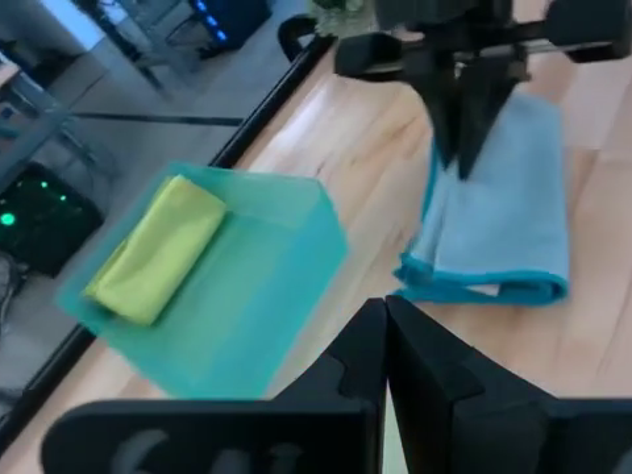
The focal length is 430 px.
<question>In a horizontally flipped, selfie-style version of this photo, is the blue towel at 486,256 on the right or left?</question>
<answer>Left.</answer>
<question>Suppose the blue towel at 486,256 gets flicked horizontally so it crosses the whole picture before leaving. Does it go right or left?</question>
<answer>Left.</answer>
